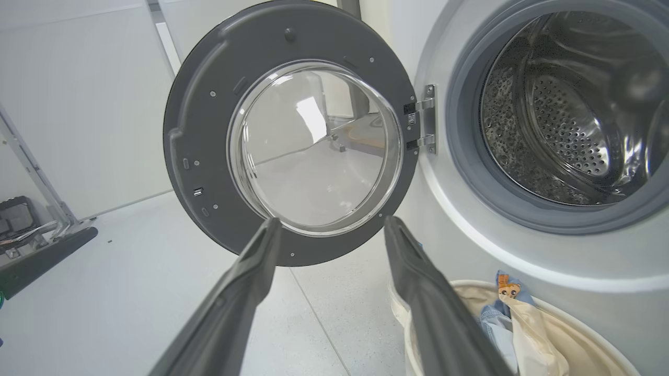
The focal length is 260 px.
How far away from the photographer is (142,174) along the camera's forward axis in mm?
1749

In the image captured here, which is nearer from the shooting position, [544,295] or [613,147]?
[544,295]

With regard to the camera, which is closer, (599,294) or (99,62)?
(599,294)

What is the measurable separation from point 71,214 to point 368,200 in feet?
7.121

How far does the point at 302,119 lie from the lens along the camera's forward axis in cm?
44.0

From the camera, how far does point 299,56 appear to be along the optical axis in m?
0.396

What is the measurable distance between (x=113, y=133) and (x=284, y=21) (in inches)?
71.47

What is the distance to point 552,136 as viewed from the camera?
1.946 feet

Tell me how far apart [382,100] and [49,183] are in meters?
2.109

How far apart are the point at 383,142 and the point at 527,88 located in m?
0.416

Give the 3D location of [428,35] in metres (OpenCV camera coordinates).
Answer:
(0.172, -0.268, 0.448)

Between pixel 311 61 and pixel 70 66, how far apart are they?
1.826 meters

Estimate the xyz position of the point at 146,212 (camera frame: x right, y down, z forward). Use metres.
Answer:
(-1.308, 0.179, 1.787)

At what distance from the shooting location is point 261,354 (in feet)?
2.045

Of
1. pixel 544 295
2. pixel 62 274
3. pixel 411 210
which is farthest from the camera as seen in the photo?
pixel 62 274

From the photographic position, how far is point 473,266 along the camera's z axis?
21.11 inches

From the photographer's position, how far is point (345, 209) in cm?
51.0

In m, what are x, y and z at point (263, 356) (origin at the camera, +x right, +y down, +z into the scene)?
(-0.166, 0.415, 0.618)

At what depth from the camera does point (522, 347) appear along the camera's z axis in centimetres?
33.9

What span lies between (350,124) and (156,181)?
1827mm

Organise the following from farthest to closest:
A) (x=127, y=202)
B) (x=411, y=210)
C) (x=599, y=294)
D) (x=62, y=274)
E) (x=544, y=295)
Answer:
(x=127, y=202) → (x=62, y=274) → (x=411, y=210) → (x=544, y=295) → (x=599, y=294)

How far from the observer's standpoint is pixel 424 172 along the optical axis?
0.581 m

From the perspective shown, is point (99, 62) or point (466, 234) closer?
point (466, 234)
